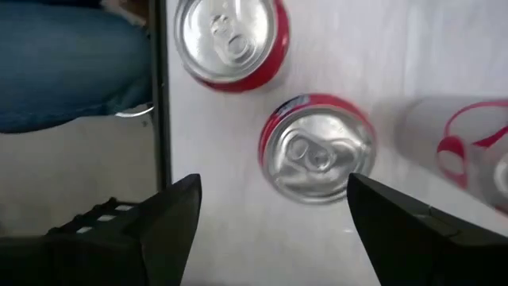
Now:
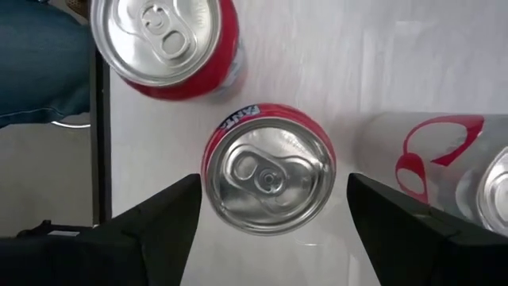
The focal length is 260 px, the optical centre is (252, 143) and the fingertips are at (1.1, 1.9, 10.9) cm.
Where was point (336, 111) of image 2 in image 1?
[377, 98]
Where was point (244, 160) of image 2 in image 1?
[296, 143]
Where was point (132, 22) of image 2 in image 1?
[201, 29]
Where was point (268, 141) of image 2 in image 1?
[317, 127]
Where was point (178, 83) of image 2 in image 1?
[240, 79]
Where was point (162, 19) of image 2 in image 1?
[227, 27]
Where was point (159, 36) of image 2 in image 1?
[225, 41]
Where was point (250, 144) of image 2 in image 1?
[301, 129]
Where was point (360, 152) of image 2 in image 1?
[402, 135]
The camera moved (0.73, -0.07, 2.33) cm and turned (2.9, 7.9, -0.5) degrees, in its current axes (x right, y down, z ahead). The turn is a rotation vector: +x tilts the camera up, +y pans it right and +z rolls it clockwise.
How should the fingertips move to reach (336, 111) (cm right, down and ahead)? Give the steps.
Same point in image 1: (377, 98)
Lens distortion: small
With the camera's turn undone = (377, 98) rotated by (-2.9, -7.9, 0.5) degrees = (335, 114)
Disparity in y = 114 - 111 = 3 px, too small to triangulate
Depth by eye ≈ 23.0 cm
Right of the camera ≈ 7.6 cm
Down from the camera ≈ -2.8 cm
From the fingertips = (right, down, depth) - fingertips = (7.6, -2.8, 23.0) - (1.1, 1.9, 10.9) = (6.5, -4.7, 12.1) cm
Between the fingers? no
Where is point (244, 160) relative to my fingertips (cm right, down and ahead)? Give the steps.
Same point in image 1: (296, 143)
Lens distortion: small
With the camera's turn undone = (296, 143) rotated by (-2.9, -7.9, 0.5) degrees = (260, 156)
Disparity in x = 260 - 244 = 16 px
Pixels from centre = 260 - 252 = 8 px
Depth = (focal length * move right - pixels from centre * move ahead) / disparity = (260 * 0.73 - 8 * 2.33) / 16 = (189.8 - 18.64) / 16 = 171.16 / 16 = 10.7 cm
Right of the camera = (x - centre x) * depth / focal length = (244 - 252) * 10.7 / 260 = -0.3 cm
Down from the camera = (y - centre y) * depth / focal length = (160 - 143) * 10.7 / 260 = 0.7 cm
From the fingertips = (right, down, depth) - fingertips = (-0.3, 0.7, 10.7) - (1.1, 1.9, 10.9) = (-1.4, -1.2, -0.2) cm
Between the fingers? maybe
